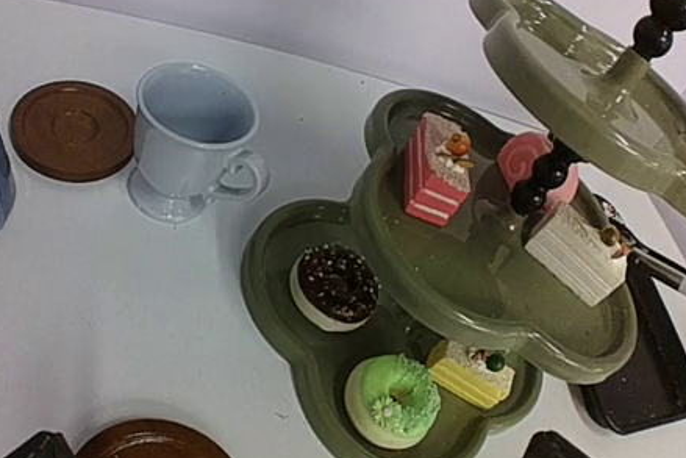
<question>Pick the white mug as your reference: is the green doughnut to the left or to the right in the frame?
(A) right (B) left</question>
<answer>A</answer>
<question>To head to the white mug, should the green doughnut move down or up in the image?
(A) up (B) down</question>
<answer>A</answer>
